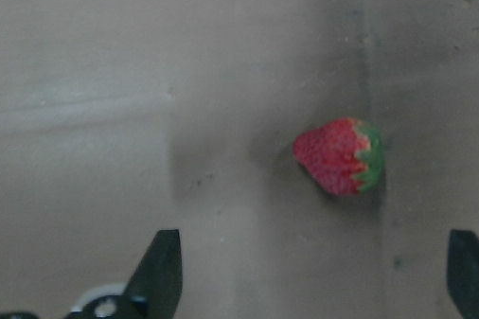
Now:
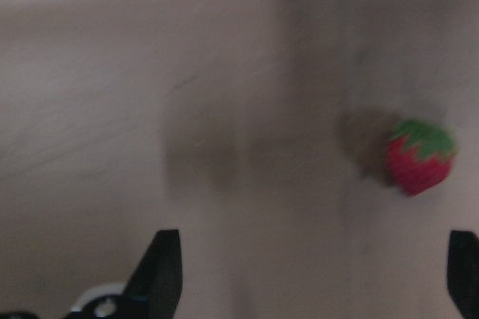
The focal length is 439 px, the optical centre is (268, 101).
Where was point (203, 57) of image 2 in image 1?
[194, 193]
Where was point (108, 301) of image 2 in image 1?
on the gripper
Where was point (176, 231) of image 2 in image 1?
on the gripper
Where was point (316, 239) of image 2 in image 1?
out of view
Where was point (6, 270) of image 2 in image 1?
out of view
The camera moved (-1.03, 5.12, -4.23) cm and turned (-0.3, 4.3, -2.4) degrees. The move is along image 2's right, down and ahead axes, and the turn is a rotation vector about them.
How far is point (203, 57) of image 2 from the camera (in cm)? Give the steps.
Match in image 1: (194, 193)
Lens distortion: small
Corrected for the turn = (194, 193) rotated by (0.3, -4.3, 2.4) degrees = (156, 188)
Parallax in y = 188 - 57 = 131 px
Pixels from centre = 188 - 101 = 87 px
Depth = (focal length * move down - pixels from centre * move ahead) / parallax = (439 * 5.12 - 87 * (-4.23)) / 131 = (2247.68 - (-368.01)) / 131 = 2615.69 / 131 = 20.0 cm
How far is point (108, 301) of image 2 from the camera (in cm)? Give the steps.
Match in image 1: it moves with the camera, so can't triangulate
Estimated depth ≈ 10.4 cm
